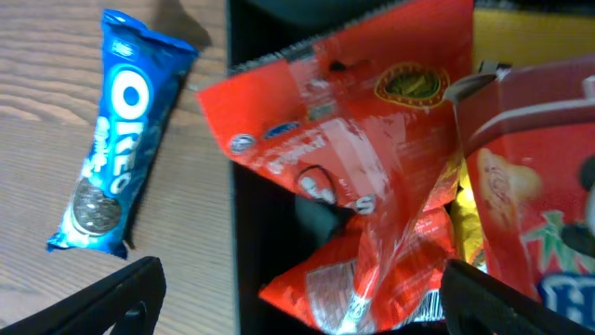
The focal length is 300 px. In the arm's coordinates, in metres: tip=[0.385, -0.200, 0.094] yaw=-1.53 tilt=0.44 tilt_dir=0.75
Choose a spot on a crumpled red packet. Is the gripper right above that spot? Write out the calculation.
Crumpled red packet: at (362, 159)
Spot straight below the gripper: (345, 202)
Gap right in the picture ~ 0.017 m
Gap up in the picture ~ 0.035 m
Picture right, in the arm's axes = (cos(yaw), sin(yaw)) = (cos(-1.53), sin(-1.53)) = (0.041, -0.999)
Picture up, in the arm's axes = (-sin(yaw), cos(yaw)) = (0.999, 0.041)
Move = gap right * picture right + gap up * picture up = 0.017 * (0.041, -0.999) + 0.035 * (0.999, 0.041) = (0.036, -0.016) m
New position = tip + move = (0.385, -0.200) + (0.036, -0.016) = (0.421, -0.216) m
Distance to move = sqrt(0.036**2 + (-0.016)**2) = 0.039 m
Lined up (within 0.02 m)? 0.039 >= 0.02, so no
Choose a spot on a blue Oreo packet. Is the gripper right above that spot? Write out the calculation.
Blue Oreo packet: at (117, 130)
Spot straight below the gripper: (345, 202)
Gap right in the picture ~ -0.141 m
Gap up in the picture ~ 0.044 m
Picture right, in the arm's axes = (cos(yaw), sin(yaw)) = (cos(-1.53), sin(-1.53)) = (0.041, -0.999)
Picture up, in the arm's axes = (-sin(yaw), cos(yaw)) = (0.999, 0.041)
Move = gap right * picture right + gap up * picture up = -0.141 * (0.041, -0.999) + 0.044 * (0.999, 0.041) = (0.038, 0.143) m
New position = tip + move = (0.385, -0.200) + (0.038, 0.143) = (0.423, -0.057) m
Distance to move = sqrt(0.038**2 + 0.143**2) = 0.148 m
Lined up (within 0.02 m)? 0.148 >= 0.02, so no
